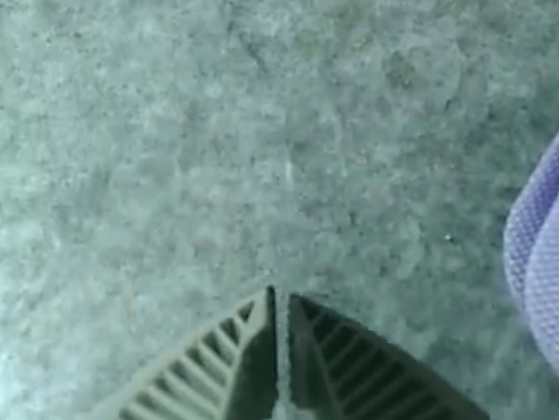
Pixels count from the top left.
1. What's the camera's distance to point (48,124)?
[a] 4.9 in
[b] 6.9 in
[b]
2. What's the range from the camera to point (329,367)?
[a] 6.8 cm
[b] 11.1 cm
[b]
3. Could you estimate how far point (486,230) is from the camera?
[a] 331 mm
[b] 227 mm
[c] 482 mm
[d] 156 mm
[d]
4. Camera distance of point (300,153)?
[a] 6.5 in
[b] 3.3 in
[a]
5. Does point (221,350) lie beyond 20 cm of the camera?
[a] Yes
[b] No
[b]
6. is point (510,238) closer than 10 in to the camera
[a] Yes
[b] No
[a]
